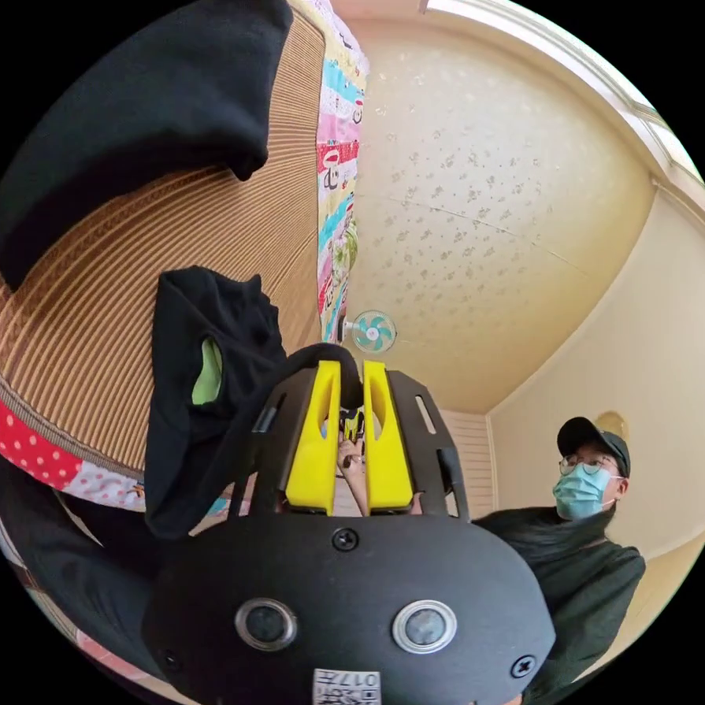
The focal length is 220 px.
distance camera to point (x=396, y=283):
1.92m.
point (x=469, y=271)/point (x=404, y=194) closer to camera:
Point (x=404, y=194).
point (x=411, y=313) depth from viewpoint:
2.15m.
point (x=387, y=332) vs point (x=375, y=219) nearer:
Point (x=375, y=219).
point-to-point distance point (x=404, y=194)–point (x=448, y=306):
1.10m.
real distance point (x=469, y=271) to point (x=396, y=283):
0.65m.
